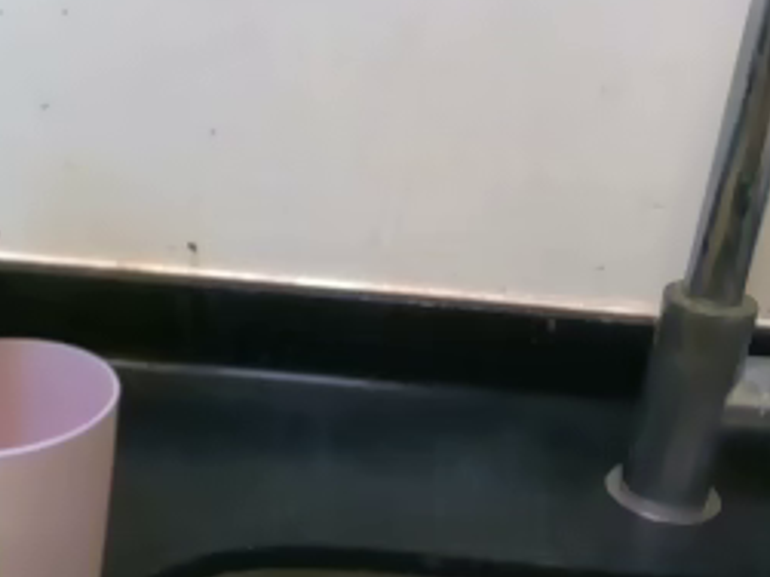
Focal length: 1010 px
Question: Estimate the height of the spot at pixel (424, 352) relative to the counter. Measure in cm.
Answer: It's 1.9 centimeters up.

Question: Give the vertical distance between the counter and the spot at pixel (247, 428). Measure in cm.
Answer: It's 0.0 centimeters up.

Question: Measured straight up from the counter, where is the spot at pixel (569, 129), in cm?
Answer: It's 13.0 centimeters up.

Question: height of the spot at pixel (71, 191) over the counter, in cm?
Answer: It's 8.1 centimeters up.

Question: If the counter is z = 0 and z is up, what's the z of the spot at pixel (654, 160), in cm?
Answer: It's 11.9 centimeters up.

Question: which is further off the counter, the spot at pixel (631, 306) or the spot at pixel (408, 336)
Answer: It's the spot at pixel (631, 306).

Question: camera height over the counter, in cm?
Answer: The camera is at 24.4 centimeters.

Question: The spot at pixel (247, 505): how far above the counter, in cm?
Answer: Its height is 0.0 centimeters.

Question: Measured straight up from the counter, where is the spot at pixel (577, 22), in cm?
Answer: Its height is 17.7 centimeters.

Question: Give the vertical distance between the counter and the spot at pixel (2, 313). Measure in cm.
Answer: It's 1.9 centimeters up.

